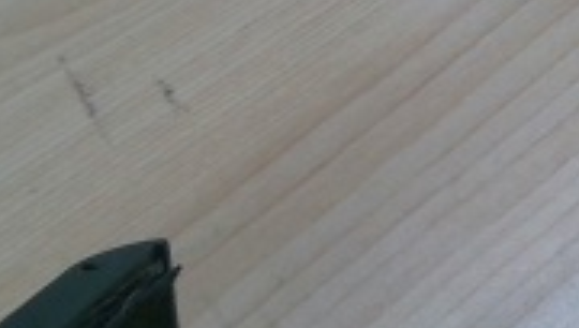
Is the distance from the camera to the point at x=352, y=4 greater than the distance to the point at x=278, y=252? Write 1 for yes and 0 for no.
1

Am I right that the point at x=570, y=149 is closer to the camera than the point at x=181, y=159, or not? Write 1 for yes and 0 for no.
1

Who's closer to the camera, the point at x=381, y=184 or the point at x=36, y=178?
point at x=381, y=184

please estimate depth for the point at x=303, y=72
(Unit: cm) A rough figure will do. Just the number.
20

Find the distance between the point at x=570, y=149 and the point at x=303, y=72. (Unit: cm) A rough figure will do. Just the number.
8

